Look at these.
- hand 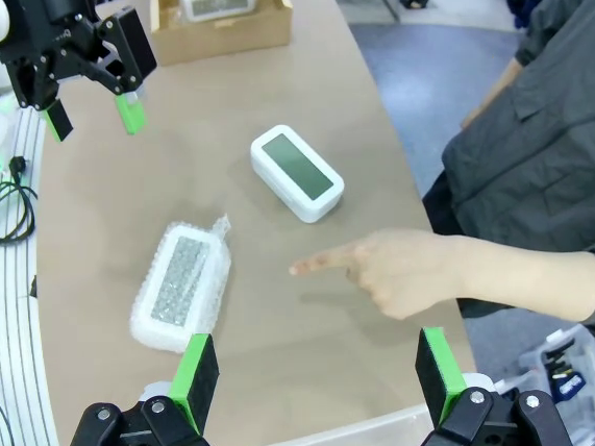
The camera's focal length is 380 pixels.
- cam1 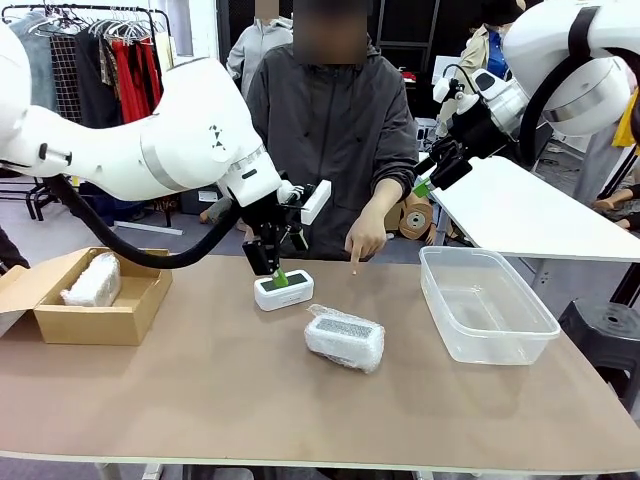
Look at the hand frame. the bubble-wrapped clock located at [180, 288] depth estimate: 42 centimetres.
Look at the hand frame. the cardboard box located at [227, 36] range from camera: 60 centimetres.
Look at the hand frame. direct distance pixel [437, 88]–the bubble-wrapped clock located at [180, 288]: 187 centimetres.
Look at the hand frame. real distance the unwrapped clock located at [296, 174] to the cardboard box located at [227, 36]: 30 centimetres.
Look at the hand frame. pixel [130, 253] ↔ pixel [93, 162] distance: 18 centimetres.
